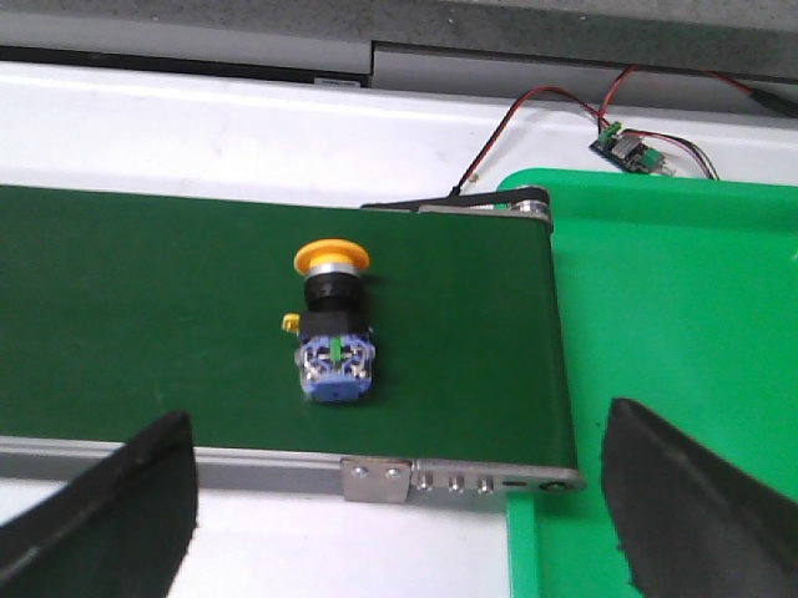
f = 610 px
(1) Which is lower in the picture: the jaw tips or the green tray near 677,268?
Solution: the jaw tips
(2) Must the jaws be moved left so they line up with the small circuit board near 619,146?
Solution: nope
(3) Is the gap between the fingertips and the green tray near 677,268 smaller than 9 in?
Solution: nope
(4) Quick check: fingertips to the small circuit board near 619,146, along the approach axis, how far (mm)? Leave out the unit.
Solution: 387
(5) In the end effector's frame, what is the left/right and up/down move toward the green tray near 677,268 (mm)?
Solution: right: 189, down: 68
